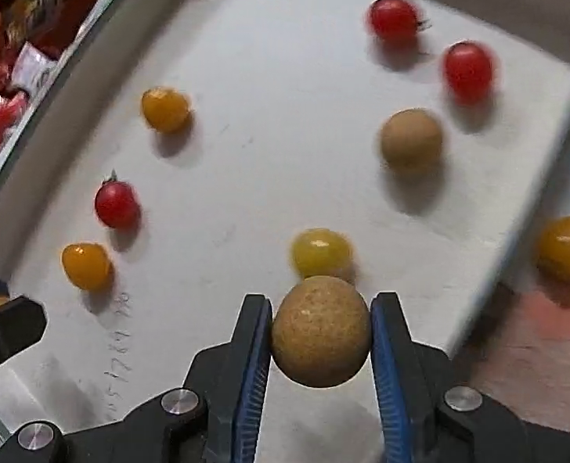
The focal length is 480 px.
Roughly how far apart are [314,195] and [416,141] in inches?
1.88

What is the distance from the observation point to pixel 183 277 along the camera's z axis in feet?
0.650

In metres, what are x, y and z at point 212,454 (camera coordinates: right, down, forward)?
(-0.012, 0.036, 0.071)

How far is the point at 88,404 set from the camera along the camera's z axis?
0.202 m

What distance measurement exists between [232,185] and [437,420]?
0.143 meters

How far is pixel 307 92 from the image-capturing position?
20.0cm

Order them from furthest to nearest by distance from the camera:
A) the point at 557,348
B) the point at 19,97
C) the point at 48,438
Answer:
the point at 19,97 > the point at 557,348 > the point at 48,438

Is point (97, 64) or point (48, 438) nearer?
point (48, 438)

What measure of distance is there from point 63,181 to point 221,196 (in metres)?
0.098

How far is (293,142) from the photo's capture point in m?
0.196

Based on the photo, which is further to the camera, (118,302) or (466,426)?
(118,302)

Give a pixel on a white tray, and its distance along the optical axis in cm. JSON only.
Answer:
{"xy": [283, 94], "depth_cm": 20.3}

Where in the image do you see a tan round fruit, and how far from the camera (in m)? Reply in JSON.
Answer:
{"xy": [410, 142], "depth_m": 0.160}

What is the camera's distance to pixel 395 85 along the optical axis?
18.8 cm

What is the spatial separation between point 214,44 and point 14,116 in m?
0.379

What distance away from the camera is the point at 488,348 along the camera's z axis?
0.524 feet

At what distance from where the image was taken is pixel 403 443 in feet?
0.235

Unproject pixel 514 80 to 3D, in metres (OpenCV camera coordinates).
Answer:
(0.093, -0.061, 0.173)

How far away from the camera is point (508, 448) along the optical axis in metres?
0.063
